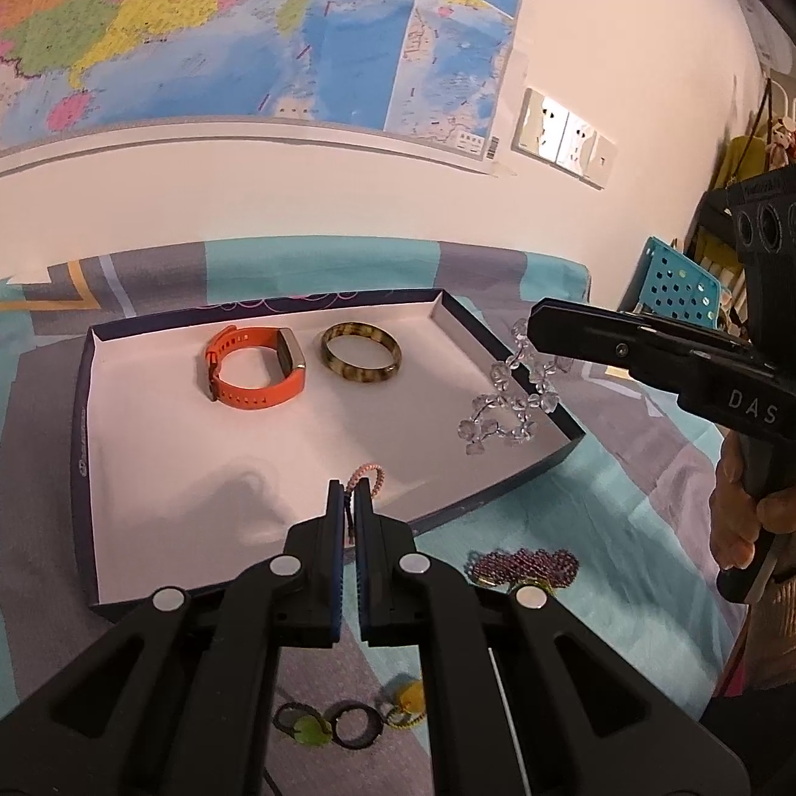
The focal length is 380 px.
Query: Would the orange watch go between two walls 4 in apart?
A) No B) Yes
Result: B
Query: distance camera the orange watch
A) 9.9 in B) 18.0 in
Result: A
